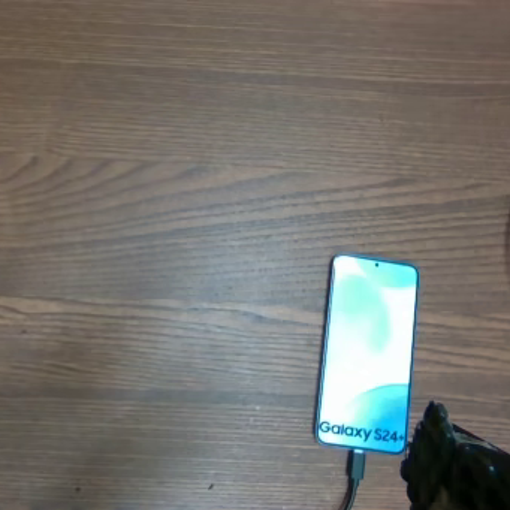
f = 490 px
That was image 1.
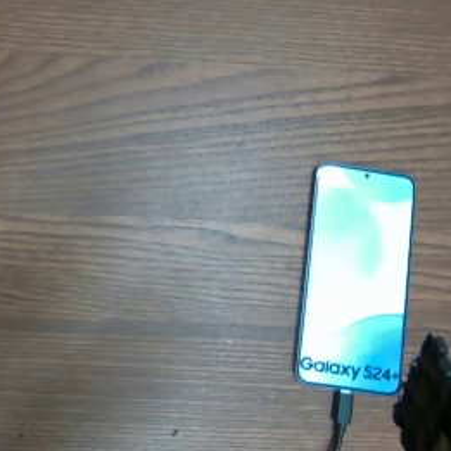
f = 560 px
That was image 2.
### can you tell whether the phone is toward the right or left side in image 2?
right

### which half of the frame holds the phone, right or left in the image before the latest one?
right

